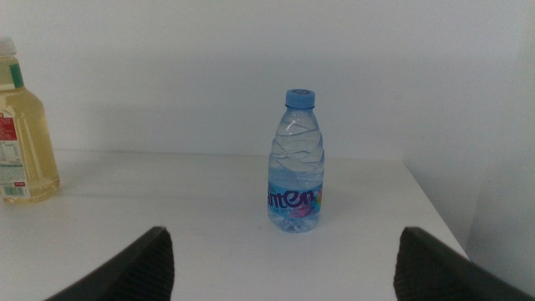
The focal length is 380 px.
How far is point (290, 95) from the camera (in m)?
0.419
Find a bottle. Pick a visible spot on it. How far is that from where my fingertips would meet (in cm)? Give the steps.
Where the fingertips would meet: pixel (288, 250), depth ≈ 11.9 cm
Bottle: pixel (296, 155), depth ≈ 42.8 cm
Ahead = object depth − fingertip depth = 42.8 − 11.9 = 30.9 cm
Right of the fingertips ≈ 2.6 cm
Down from the fingertips ≈ -2.5 cm
Distance = √(ahead² + right² + down²) = √(30.9² + 2.6² + (-2.5)²) = 31.1 cm
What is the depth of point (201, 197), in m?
0.532
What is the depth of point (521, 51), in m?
0.585
